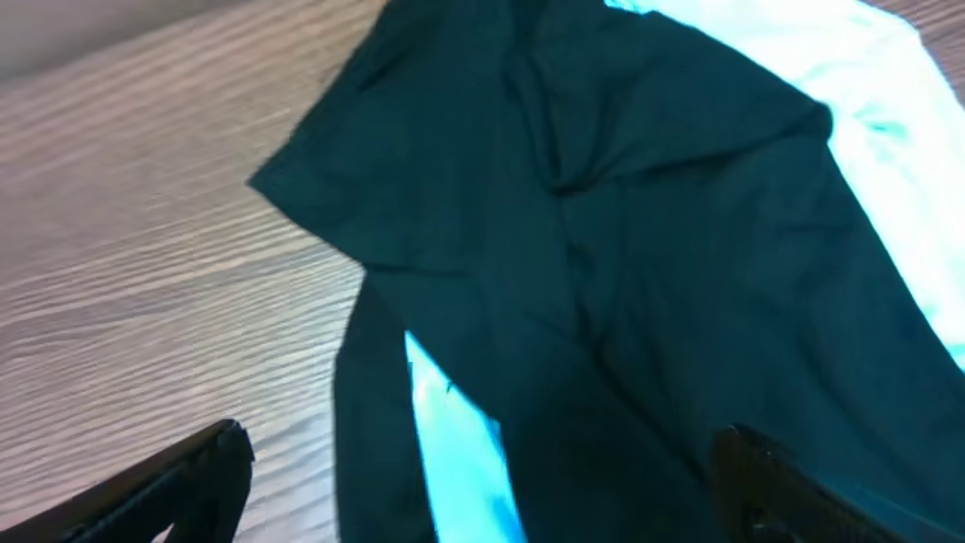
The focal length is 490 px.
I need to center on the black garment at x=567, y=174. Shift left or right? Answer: right
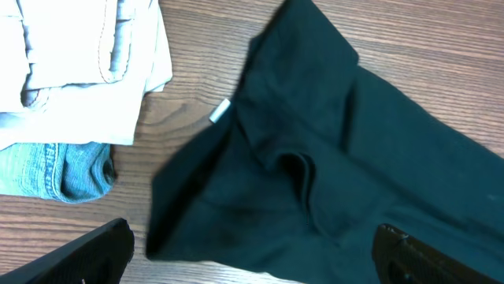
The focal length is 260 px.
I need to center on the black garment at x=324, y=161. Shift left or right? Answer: right
